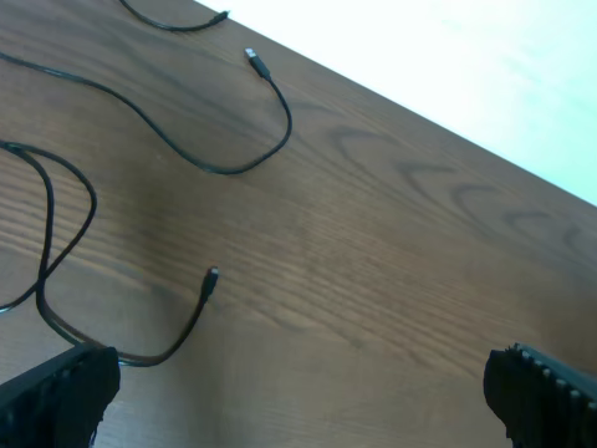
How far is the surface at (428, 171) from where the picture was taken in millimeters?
About 576 millimeters

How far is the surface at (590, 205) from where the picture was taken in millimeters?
About 710 millimeters

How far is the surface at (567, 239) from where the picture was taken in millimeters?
About 659 millimeters

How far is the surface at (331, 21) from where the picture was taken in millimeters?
About 486 millimeters

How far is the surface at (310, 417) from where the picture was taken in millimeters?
About 411 millimeters

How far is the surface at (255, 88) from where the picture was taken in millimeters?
About 499 millimeters

